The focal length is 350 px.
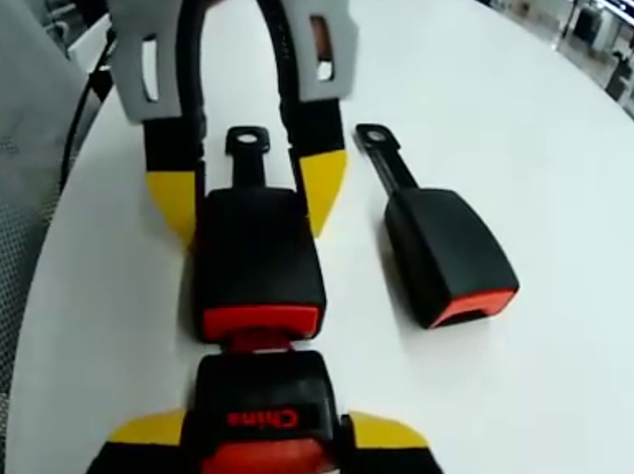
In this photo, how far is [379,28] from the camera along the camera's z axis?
0.45m

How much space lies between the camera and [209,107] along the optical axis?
24.8 centimetres

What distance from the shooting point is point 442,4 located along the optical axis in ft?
2.56

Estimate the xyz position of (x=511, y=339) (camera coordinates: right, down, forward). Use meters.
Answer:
(0.109, 0.052, 0.165)

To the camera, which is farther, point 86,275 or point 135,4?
point 86,275

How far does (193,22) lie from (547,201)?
0.943ft

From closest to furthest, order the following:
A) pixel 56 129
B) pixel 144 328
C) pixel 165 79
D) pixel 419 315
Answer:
pixel 165 79
pixel 144 328
pixel 419 315
pixel 56 129

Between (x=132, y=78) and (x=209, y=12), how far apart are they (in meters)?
0.42

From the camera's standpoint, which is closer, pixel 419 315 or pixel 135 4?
pixel 135 4

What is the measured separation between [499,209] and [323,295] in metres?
0.17

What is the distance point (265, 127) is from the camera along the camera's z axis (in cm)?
23.8

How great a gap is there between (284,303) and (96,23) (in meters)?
0.72

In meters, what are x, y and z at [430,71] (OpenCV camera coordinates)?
(0.141, -0.195, 0.367)

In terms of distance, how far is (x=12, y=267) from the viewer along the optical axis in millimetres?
146

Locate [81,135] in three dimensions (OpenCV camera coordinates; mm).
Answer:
(-180, -85, 222)

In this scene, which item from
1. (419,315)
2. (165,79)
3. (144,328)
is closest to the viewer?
(165,79)

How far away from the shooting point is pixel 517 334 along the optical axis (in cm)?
16.8

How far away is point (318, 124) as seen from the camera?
0.14 metres

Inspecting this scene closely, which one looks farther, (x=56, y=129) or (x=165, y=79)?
(x=56, y=129)

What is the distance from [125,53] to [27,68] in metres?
0.16

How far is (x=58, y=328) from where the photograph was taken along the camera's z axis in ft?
0.41

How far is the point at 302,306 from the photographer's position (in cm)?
12.6

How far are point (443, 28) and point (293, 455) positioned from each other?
69.9 cm
